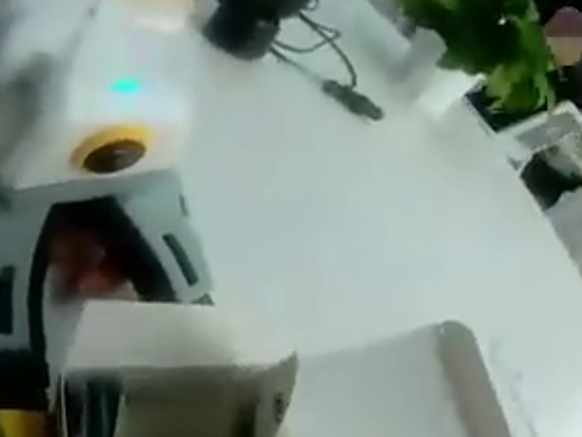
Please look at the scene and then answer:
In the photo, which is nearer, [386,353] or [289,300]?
[386,353]

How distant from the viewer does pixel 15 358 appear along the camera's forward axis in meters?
0.133

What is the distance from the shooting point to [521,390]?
1.288ft

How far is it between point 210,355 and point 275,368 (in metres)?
0.026

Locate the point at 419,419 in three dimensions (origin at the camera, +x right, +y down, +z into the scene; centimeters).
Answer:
(4.9, 7.5, 14.7)

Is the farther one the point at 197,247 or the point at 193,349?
the point at 197,247

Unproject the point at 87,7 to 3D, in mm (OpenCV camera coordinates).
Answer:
(-70, -75, 127)

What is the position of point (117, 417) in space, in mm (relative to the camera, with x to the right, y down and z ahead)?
(-54, 61, 117)

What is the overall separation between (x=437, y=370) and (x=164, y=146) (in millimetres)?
136

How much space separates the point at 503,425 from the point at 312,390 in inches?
3.04

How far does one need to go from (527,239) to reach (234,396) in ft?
2.347

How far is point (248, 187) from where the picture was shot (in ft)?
1.119

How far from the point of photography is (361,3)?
121.7cm

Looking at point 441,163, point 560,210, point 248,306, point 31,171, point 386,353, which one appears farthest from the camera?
point 560,210

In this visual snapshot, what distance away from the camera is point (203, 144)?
1.131 feet

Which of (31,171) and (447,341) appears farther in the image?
(447,341)

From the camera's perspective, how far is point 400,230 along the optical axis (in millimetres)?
438

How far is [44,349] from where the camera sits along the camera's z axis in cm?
14.3

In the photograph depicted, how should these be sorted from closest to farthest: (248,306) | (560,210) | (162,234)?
(162,234) → (248,306) → (560,210)

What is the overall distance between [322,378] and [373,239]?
255 millimetres

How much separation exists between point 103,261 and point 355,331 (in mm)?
188

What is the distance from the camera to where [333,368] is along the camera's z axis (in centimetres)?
15.7

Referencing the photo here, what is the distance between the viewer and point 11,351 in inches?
5.22
